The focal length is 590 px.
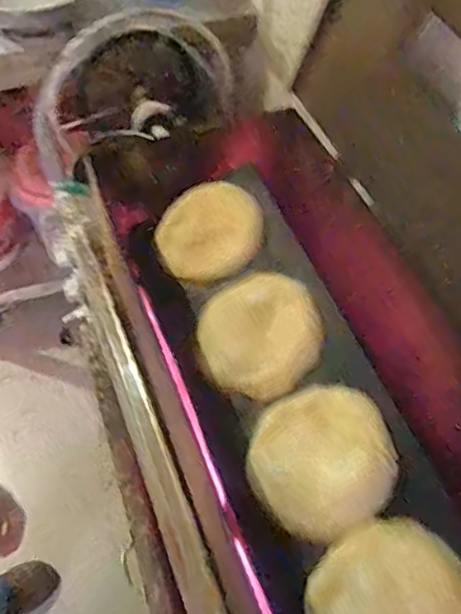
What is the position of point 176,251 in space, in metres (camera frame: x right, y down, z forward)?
(-0.065, -0.064, 0.723)

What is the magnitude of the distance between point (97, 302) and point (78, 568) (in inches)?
27.70

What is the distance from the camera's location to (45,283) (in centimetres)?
147.2

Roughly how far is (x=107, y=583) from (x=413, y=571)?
3.085ft

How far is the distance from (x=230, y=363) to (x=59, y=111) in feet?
1.94

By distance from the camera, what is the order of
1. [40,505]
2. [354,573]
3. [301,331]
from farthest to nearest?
[40,505]
[301,331]
[354,573]

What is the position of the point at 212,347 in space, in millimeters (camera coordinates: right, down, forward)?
(-19, 46, 636)

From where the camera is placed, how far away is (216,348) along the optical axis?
633mm

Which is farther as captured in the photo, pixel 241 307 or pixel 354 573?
pixel 241 307

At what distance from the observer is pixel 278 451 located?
1.804ft

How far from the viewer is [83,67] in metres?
0.96

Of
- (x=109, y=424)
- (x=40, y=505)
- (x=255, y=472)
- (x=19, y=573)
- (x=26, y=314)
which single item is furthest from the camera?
(x=26, y=314)

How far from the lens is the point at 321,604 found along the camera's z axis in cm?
48.8

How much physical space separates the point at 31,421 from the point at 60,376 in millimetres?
131

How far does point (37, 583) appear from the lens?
1183 millimetres

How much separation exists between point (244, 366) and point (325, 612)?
0.25m

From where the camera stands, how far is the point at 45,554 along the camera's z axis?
127.1 cm

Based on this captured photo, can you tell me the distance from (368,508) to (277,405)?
0.13 meters

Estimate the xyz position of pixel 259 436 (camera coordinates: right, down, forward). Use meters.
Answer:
(0.028, 0.128, 0.565)

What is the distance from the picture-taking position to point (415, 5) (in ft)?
2.09

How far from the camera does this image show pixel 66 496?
1344 millimetres

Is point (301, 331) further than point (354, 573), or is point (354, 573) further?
point (301, 331)

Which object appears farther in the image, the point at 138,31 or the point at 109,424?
the point at 138,31
